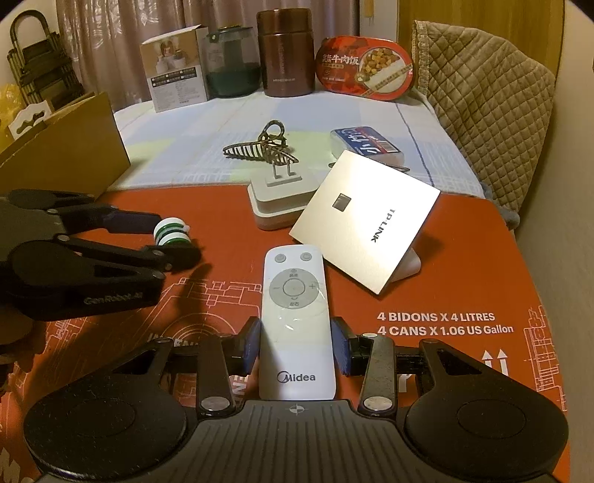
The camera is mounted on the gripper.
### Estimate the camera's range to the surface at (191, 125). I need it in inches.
17.2 in

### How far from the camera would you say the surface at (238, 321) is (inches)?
7.1 in

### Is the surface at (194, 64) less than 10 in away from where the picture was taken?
no

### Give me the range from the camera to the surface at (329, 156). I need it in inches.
12.5 in

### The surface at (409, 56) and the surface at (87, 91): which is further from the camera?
the surface at (87, 91)

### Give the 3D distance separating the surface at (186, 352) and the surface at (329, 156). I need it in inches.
11.3 in

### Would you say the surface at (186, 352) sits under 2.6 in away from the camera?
no

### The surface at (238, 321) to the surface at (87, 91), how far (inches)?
84.7 in

